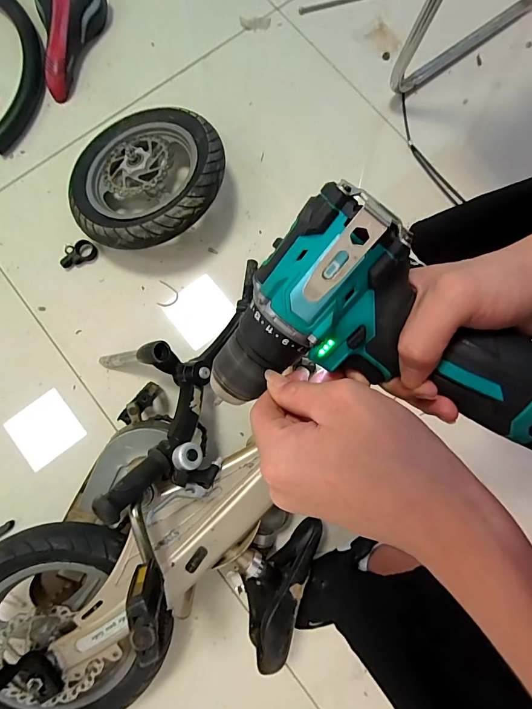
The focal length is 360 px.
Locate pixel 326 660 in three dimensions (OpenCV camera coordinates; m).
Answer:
(0.098, 0.500, 0.592)

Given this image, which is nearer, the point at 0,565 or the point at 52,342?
the point at 0,565

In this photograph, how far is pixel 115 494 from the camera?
16.27 inches

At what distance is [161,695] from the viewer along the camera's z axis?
1.858 ft

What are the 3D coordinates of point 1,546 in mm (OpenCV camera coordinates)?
(-342, 249, 468)

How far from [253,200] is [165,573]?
646 millimetres

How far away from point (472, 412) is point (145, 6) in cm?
135.2

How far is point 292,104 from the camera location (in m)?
0.752

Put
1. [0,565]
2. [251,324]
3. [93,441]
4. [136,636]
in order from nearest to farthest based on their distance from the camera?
[251,324] → [136,636] → [0,565] → [93,441]

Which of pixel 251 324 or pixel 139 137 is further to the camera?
pixel 139 137

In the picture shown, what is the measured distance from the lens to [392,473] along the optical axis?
0.491ft

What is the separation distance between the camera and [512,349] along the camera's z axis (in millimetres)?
191

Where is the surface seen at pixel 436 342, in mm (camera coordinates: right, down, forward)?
(84, -6, 178)

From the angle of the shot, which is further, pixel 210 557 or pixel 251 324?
pixel 210 557

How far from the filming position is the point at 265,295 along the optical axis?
19.9 cm

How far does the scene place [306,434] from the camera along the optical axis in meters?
0.170

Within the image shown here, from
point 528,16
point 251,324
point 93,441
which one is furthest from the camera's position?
point 528,16

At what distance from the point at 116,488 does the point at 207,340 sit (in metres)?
0.300

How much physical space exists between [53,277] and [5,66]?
0.462 meters

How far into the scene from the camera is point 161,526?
480mm

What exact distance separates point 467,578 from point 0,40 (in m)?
1.121

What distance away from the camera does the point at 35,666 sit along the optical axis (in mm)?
432

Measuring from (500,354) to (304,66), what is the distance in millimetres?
826
